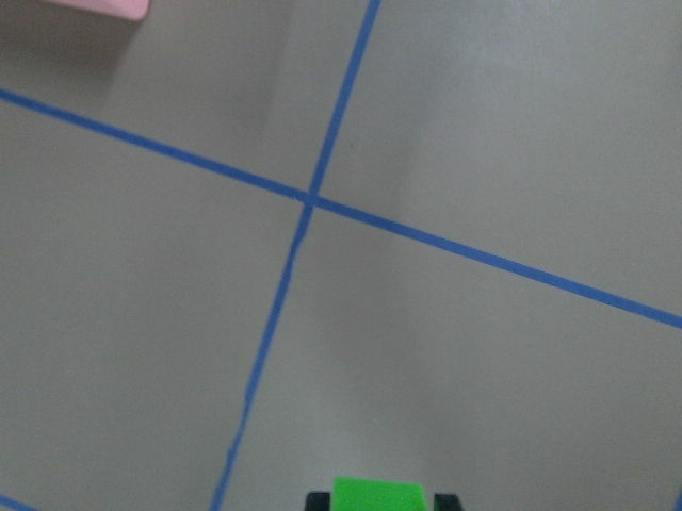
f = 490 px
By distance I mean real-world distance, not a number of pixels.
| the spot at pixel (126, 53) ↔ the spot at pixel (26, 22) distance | 11 cm |
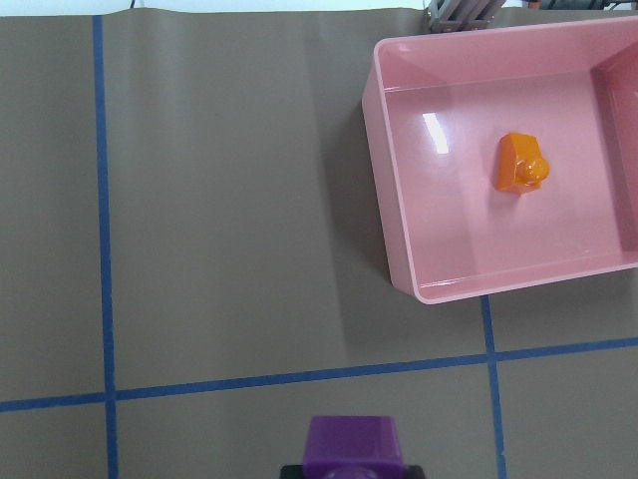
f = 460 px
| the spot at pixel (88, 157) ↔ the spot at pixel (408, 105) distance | 35 cm |
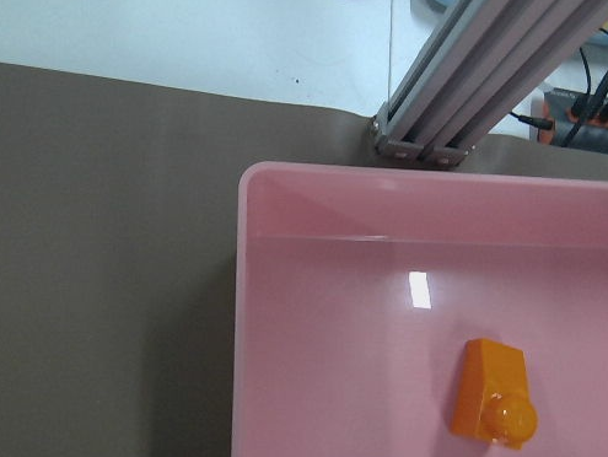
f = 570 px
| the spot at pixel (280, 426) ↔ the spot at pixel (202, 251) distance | 12 cm |
